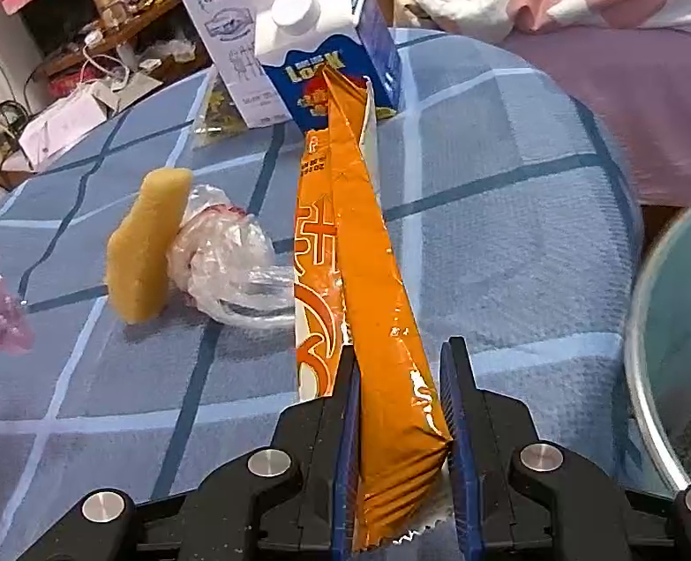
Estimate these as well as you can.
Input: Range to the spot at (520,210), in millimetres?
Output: 239 millimetres
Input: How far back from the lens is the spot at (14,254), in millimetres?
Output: 418 millimetres
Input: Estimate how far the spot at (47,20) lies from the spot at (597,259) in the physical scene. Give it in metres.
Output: 1.76 metres
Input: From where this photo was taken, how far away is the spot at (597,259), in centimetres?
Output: 21 centimetres
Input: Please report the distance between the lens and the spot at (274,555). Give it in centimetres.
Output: 7 centimetres
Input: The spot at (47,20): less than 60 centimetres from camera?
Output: no
